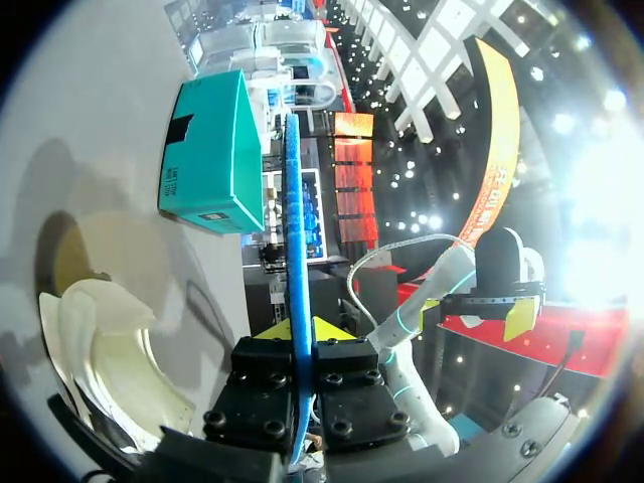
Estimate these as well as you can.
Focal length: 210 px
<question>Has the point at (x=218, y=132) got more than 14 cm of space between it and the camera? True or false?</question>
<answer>true</answer>
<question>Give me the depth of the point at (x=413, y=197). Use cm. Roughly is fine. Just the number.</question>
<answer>510</answer>
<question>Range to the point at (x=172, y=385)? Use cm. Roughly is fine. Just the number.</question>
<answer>23</answer>
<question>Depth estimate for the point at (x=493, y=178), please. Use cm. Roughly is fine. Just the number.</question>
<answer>256</answer>
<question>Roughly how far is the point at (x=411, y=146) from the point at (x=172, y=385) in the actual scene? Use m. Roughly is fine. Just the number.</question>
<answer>6.12</answer>
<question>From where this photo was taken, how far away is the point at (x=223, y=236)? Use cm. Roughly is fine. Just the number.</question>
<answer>66</answer>
